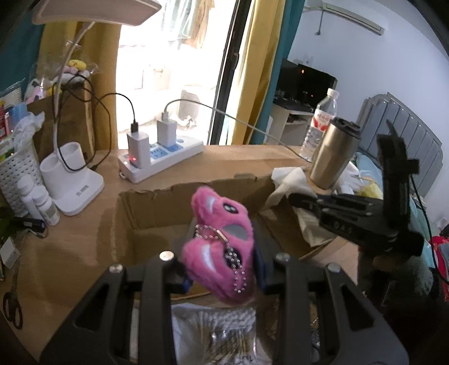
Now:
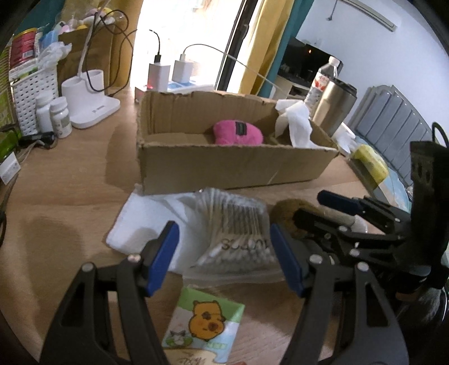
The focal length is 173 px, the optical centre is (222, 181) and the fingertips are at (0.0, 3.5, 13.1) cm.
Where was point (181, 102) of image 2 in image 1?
[161, 198]
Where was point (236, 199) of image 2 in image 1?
[223, 323]
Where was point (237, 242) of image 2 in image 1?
[224, 360]
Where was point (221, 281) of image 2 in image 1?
out of view
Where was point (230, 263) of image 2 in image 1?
out of view
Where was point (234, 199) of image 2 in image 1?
[221, 322]
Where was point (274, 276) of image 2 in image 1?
out of view
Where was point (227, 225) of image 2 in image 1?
[214, 348]
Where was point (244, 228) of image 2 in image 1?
[230, 349]
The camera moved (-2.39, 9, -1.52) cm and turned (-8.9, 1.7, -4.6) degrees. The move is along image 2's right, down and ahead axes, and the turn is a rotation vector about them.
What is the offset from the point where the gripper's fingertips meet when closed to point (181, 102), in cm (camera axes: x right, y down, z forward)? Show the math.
Same point in image 1: (161, 198)
Lens distortion: too large to triangulate
Estimated depth: about 21.0 cm
Right of the camera: about -5.6 cm
Down from the camera: about -10.7 cm
From the fingertips = (right, down, depth) - fingertips = (-5.6, -10.7, 21.0) - (0.0, 3.5, 13.1) = (-5.6, -14.2, 7.9) cm
Would closing now pinch that exact spot? no
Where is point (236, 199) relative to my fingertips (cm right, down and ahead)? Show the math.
Same point in image 1: (223, 323)
Lens distortion: too large to triangulate
Estimated depth: about 14.8 cm
Right of the camera = (x - centre x) * depth / focal length = (236 - 222) * 14.8 / 173 = 1.2 cm
Down from the camera = (y - centre y) * depth / focal length = (199 - 181) * 14.8 / 173 = 1.5 cm
From the fingertips = (right, down, depth) - fingertips = (1.2, 1.5, 14.8) - (0.0, 3.5, 13.1) = (1.2, -2.0, 1.7) cm
Would closing now pinch that exact spot? no
